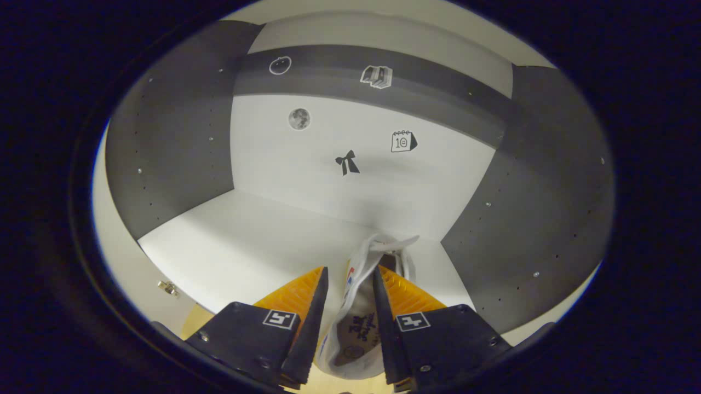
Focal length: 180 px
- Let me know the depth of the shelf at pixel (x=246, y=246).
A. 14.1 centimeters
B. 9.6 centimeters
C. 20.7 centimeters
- C. 20.7 centimeters
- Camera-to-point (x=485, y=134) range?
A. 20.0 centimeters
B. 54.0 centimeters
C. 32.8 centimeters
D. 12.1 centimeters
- A. 20.0 centimeters
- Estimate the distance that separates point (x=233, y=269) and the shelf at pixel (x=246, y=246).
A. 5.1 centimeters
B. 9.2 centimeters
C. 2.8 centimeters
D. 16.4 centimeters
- A. 5.1 centimeters
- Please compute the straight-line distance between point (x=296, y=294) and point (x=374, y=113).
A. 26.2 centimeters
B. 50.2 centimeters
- A. 26.2 centimeters
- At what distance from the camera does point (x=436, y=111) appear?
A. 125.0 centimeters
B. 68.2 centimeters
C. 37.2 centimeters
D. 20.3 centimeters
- D. 20.3 centimeters
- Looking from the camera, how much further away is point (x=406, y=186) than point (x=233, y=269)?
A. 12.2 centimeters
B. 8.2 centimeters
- A. 12.2 centimeters
